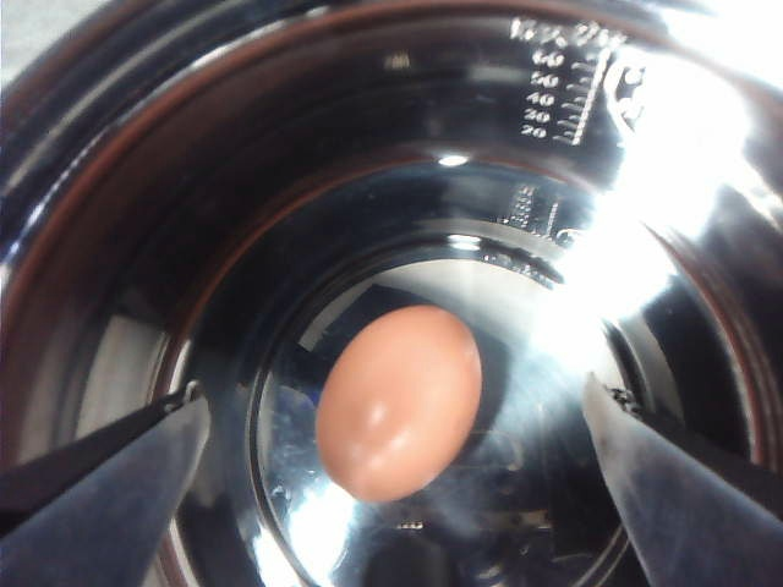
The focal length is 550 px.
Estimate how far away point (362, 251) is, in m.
0.21
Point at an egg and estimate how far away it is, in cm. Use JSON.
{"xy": [400, 402], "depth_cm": 14.1}
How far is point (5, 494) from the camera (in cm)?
7.9
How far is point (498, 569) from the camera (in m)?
0.19
